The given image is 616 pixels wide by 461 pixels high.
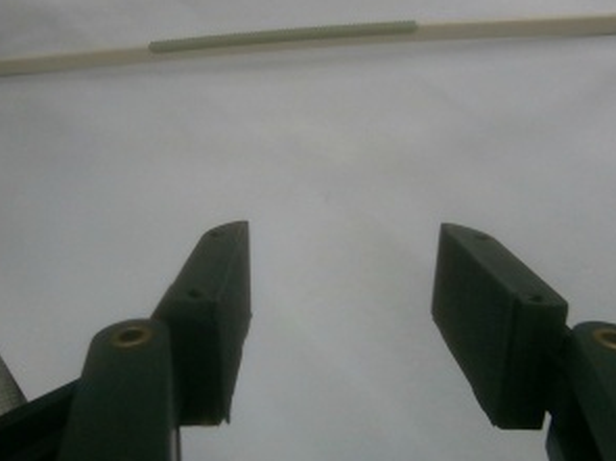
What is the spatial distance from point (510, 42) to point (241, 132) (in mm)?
156

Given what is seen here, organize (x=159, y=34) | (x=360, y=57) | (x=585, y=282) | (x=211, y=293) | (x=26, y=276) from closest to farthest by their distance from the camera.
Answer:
1. (x=211, y=293)
2. (x=585, y=282)
3. (x=26, y=276)
4. (x=360, y=57)
5. (x=159, y=34)

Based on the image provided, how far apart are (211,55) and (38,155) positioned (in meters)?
0.113

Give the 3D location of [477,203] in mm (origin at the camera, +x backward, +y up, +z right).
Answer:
(-212, 13, 79)

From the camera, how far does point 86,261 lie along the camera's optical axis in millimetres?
220

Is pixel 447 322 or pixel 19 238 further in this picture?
pixel 19 238

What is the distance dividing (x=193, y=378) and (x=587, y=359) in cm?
5.9

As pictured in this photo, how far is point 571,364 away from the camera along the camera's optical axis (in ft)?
0.218

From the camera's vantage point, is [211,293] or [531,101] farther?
[531,101]

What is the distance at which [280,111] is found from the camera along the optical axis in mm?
245

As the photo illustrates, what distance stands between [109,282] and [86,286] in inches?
0.46

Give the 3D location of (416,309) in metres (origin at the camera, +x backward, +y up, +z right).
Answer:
(-0.195, -0.034, 0.046)

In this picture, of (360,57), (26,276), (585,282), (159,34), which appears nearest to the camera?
(585,282)

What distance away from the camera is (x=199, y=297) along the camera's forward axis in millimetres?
75

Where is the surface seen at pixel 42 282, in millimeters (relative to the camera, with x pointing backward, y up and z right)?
(-218, -25, -129)

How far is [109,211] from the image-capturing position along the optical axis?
0.230 m

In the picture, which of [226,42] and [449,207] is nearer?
[449,207]

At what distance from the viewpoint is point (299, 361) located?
0.191 m

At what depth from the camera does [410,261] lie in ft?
0.668

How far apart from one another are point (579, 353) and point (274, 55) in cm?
23.8

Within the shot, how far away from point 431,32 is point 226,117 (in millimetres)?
127

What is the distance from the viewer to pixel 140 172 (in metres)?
0.238

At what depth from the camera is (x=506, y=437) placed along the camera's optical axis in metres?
0.173
